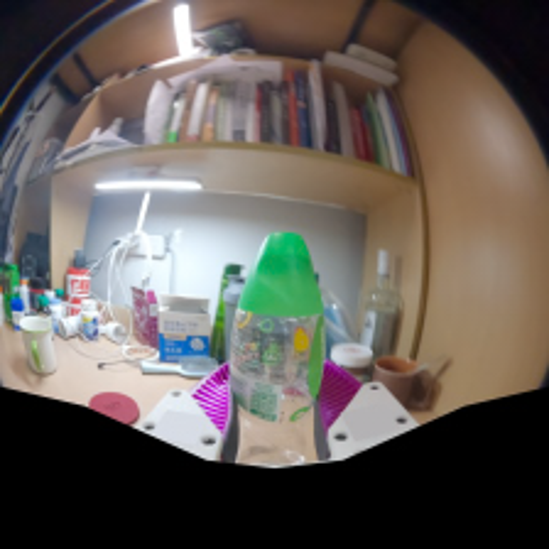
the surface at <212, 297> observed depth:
69.2 centimetres
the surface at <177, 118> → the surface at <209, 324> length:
49.6 centimetres
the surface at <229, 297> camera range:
40.6 centimetres
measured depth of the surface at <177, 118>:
36.1 centimetres
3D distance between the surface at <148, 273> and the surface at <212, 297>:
28.8 centimetres
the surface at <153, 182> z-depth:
38.2 centimetres
